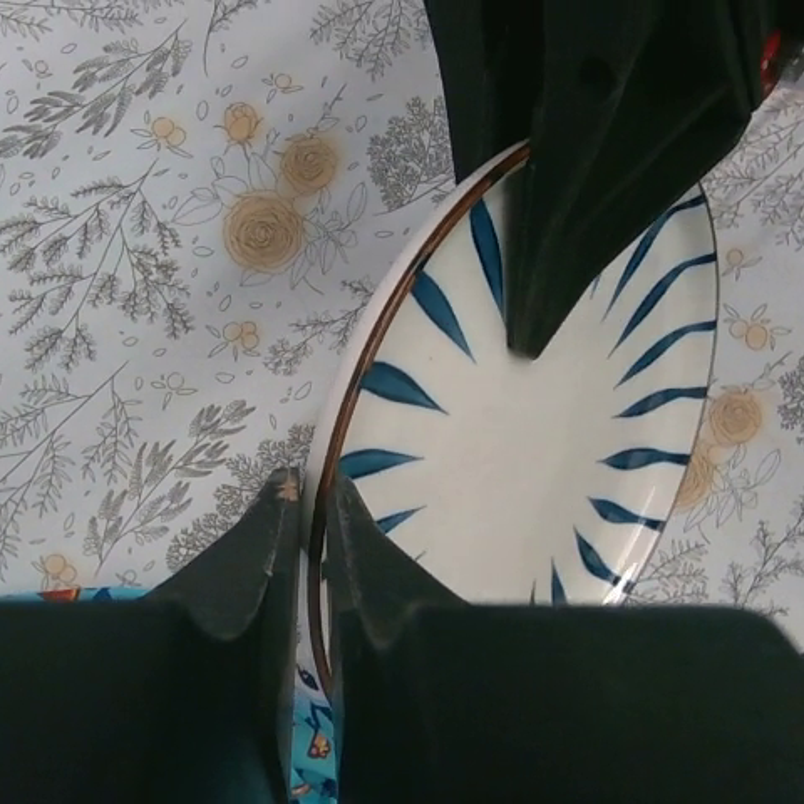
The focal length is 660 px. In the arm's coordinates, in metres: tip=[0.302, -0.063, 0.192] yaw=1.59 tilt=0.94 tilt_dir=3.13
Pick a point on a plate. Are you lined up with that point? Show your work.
Plate: at (523, 476)
Spot straight below the gripper: (302, 465)
Offset right in the picture ≈ 0.069 m
Offset up in the picture ≈ 0.001 m
Picture right, in the arm's axes = (cos(yaw), sin(yaw)) = (cos(1.59), sin(1.59)) = (-0.019, 1.000)
Picture up, in the arm's axes = (-sin(yaw), cos(yaw)) = (-1.000, -0.019)
Move = offset right × picture right + offset up × picture up = 0.069 × (-0.019, 1.000) + 0.001 × (-1.000, -0.019) = (-0.002, 0.069) m
New position = tip + move = (0.302, -0.063) + (-0.002, 0.069) = (0.300, 0.006) m
Length of the move = √((-0.002)² + 0.069²) = 0.069 m
Lined up (within 0.02 m)? 0.069 ≥ 0.02, so no
